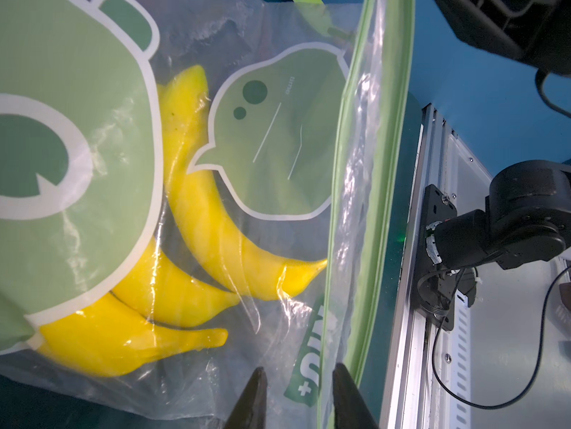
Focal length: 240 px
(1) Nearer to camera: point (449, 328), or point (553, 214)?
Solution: point (553, 214)
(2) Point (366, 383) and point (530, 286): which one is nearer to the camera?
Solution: point (366, 383)
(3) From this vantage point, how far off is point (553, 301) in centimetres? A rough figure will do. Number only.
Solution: 47
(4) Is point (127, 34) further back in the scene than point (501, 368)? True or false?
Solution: False
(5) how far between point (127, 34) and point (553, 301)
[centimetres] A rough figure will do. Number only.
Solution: 78
